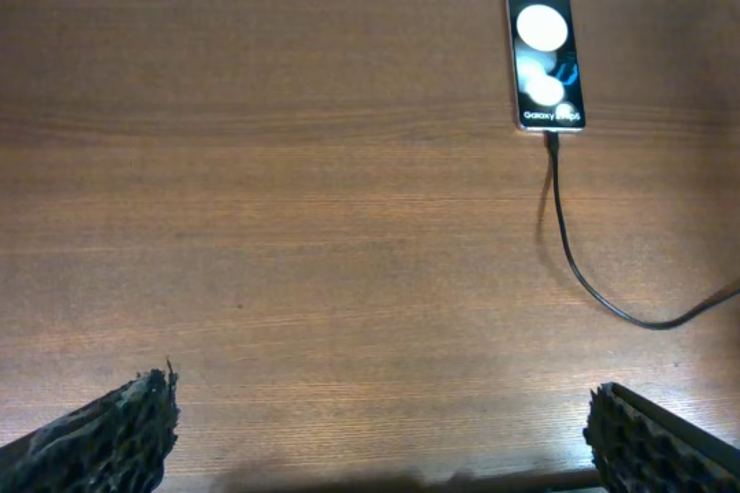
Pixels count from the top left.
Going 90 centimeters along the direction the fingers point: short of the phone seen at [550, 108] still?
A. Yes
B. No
B.
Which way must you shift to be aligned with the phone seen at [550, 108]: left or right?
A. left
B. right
B.
